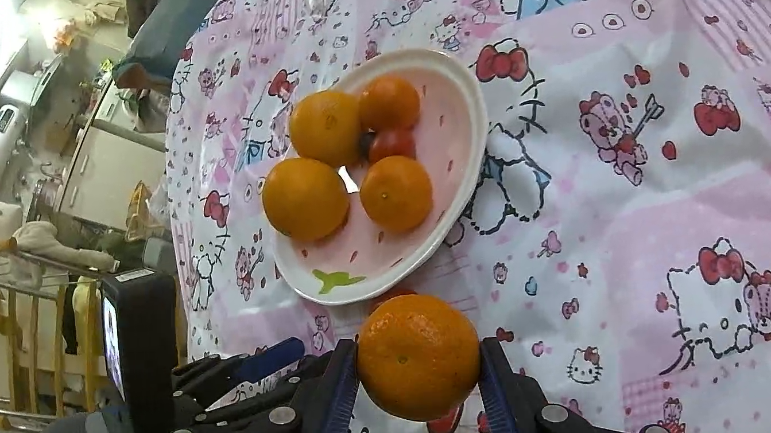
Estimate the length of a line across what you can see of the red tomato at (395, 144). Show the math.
Actual span ≈ 3.1 cm
Edge pixels: (369, 148), (414, 142)
Span in pixels = √((414 - 369)² + (148 - 142)²) = 45 px
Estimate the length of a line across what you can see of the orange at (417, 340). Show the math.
Actual span ≈ 4.2 cm
Edge pixels: (417, 294), (417, 421)
Span in pixels = 421 - 294 = 127 px
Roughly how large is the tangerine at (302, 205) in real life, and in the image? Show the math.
Actual span ≈ 5.8 cm
Edge pixels: (292, 238), (318, 161)
Span in pixels = √((318 - 292)² + (238 - 161)²) = 81 px
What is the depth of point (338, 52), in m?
0.300
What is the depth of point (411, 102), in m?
0.228
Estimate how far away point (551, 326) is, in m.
0.161
